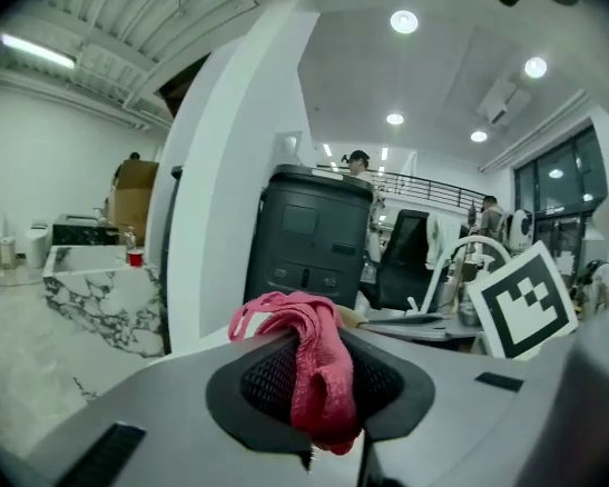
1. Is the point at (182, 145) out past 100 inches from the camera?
Nope.
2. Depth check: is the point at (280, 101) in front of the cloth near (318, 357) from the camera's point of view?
Nope.
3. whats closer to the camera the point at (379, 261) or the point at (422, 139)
The point at (379, 261).
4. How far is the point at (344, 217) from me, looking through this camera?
30 inches.
